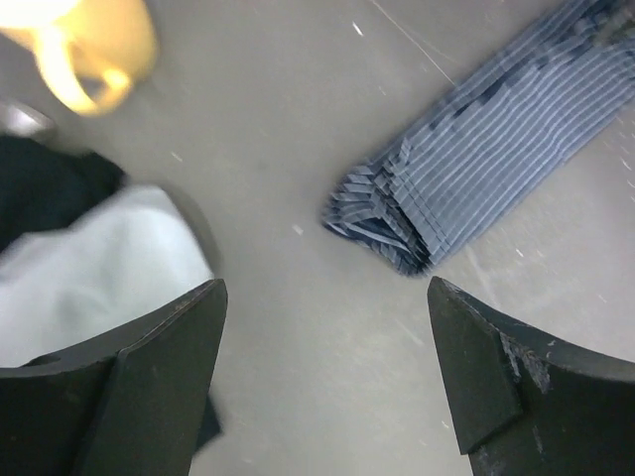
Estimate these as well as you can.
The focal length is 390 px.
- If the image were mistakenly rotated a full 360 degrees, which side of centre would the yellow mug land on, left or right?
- left
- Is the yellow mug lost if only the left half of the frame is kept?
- no
